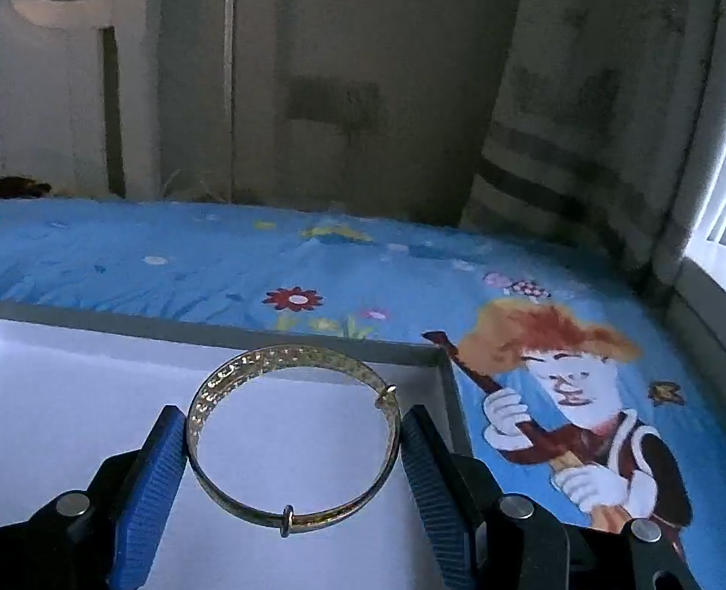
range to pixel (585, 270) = 45.3 centimetres
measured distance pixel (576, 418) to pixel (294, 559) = 19.1 centimetres
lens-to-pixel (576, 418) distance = 26.0 centimetres
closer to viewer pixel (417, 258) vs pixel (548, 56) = pixel (417, 258)
